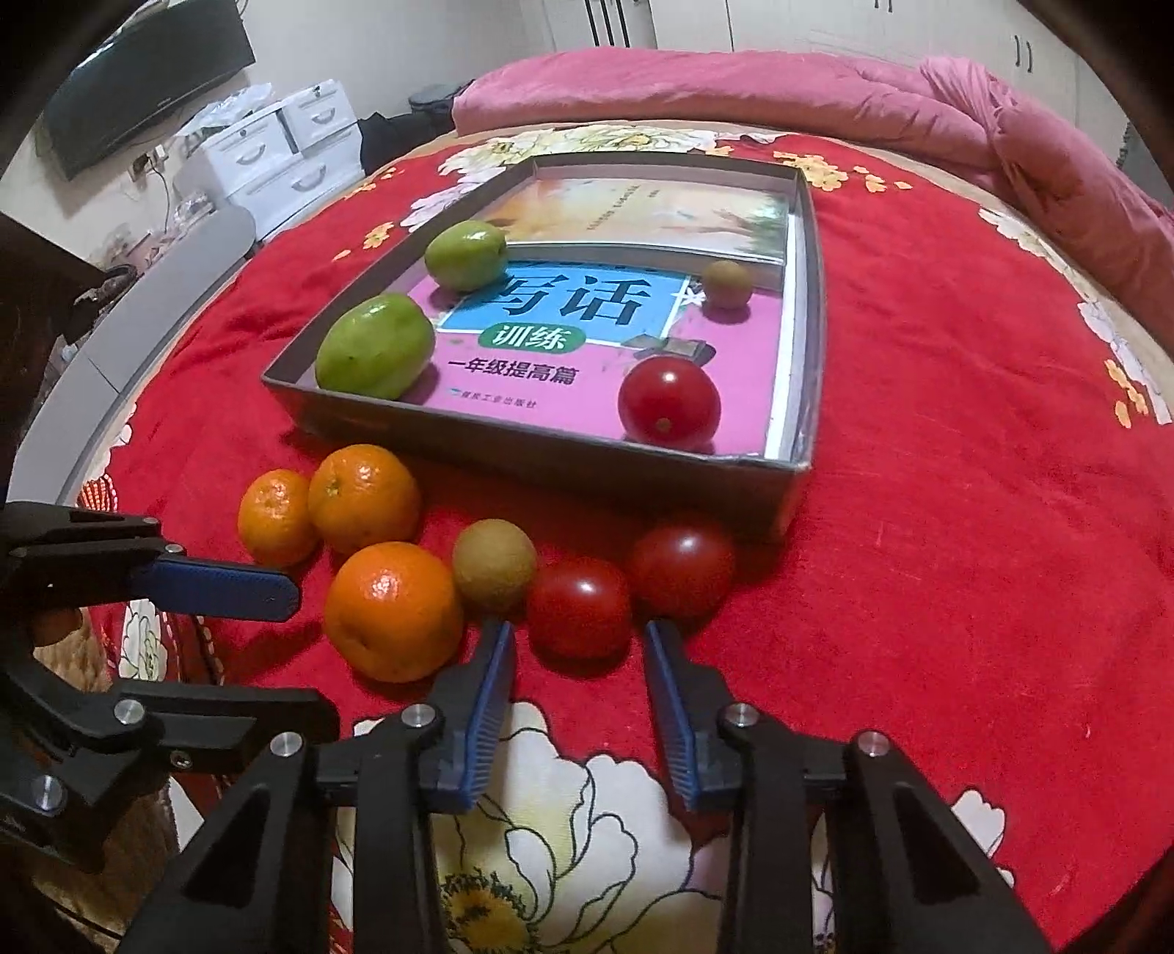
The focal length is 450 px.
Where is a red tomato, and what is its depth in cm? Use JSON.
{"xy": [670, 405], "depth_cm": 12.1}
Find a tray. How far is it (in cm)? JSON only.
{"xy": [613, 236], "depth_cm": 21.3}
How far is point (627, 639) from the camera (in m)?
0.12
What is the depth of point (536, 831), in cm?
9.4
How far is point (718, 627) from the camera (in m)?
0.12
